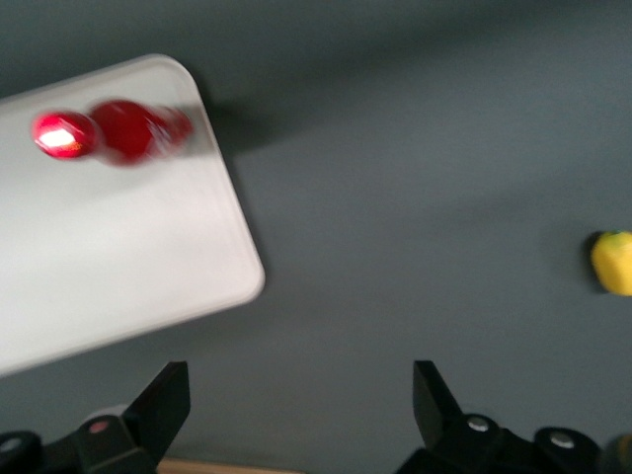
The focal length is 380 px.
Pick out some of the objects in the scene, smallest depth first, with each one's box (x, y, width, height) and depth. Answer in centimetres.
red bottle: [32, 100, 161, 65], 26.0 cm
white tray: [0, 55, 265, 320], 40.9 cm

